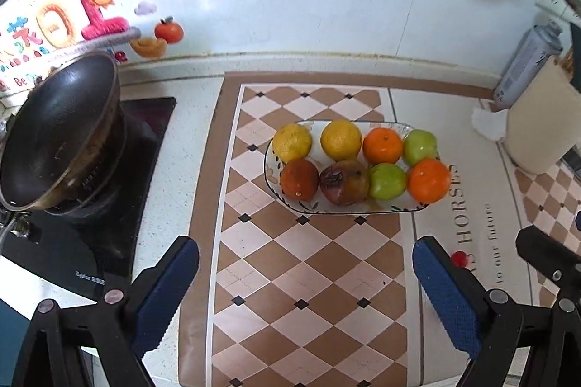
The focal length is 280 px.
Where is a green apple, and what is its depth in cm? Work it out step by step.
Position in the image: (388, 181)
Endpoints: (387, 163), (387, 200)
Size in pixels = 200 - 163 = 37 px
Real size ≈ 5.0 cm
Distance from the camera = focal length × real size / size in pixels = 280 × 5.0 / 37 = 37.8 cm
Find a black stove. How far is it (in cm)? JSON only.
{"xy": [82, 252], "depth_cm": 33.3}
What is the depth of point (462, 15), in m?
0.401
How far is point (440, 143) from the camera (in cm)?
45.9
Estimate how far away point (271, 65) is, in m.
0.518
